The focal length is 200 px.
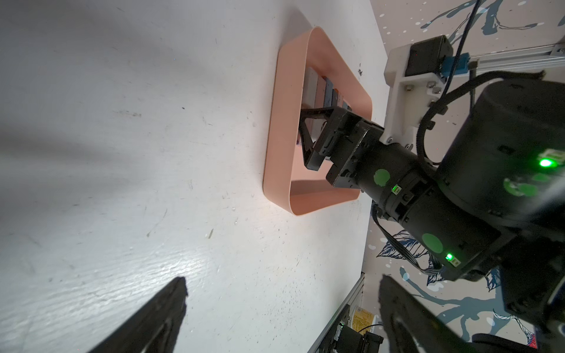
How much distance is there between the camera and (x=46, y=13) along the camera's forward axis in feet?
0.30

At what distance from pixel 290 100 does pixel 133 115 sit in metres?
0.13

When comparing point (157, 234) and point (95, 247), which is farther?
point (157, 234)

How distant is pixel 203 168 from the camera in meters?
0.16

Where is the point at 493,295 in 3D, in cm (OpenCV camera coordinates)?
(60.4, 32.9, 56.3)

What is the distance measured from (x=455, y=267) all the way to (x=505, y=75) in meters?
0.12

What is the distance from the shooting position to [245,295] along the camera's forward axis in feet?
0.75

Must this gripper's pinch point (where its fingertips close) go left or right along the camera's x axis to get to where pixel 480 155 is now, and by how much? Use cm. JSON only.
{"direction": "right", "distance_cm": 11.0}

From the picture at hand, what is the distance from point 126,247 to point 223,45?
0.16 meters

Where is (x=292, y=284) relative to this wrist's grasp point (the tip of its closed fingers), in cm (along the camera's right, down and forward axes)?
(1.7, 11.5, 21.8)

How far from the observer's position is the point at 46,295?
102 mm

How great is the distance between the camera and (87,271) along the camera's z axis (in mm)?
113

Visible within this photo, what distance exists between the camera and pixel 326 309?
468mm

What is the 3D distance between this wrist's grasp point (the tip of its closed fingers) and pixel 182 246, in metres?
0.10

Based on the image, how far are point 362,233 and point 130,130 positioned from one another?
2.234 feet

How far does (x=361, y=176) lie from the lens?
202mm

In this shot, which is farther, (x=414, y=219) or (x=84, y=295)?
(x=414, y=219)

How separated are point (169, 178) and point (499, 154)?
19.8 centimetres

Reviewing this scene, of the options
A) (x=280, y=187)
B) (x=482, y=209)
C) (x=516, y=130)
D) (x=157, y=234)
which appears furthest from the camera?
(x=280, y=187)

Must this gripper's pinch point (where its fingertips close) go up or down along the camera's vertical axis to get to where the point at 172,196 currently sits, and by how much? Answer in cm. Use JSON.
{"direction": "up", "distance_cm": 3.4}

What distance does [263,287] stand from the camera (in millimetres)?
253

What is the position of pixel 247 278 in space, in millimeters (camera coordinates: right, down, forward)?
(-39, 113, 226)

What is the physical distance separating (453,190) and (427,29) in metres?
0.62

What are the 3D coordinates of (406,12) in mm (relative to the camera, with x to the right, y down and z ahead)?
(311, -374, 493)

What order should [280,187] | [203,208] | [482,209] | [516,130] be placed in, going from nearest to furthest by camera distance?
[516,130] → [482,209] → [203,208] → [280,187]

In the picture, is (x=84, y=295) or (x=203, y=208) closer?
(x=84, y=295)

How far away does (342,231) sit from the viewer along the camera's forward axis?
48.7 cm
